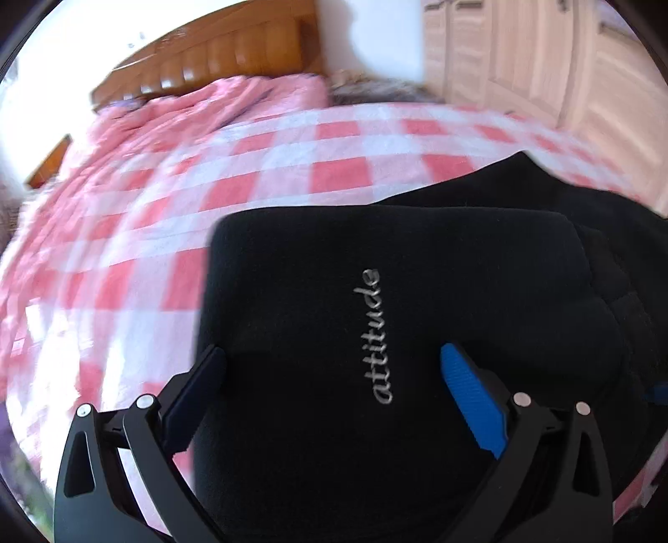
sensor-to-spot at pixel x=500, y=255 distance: 11.4 cm
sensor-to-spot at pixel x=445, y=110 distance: 31.0 cm
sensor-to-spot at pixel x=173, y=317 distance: 15.5 cm
